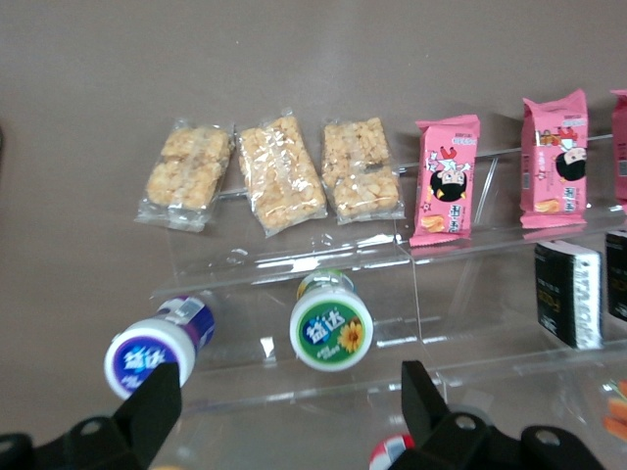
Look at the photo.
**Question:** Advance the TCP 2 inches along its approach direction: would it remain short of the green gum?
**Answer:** yep

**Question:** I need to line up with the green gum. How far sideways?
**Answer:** 0.7 inches to the right

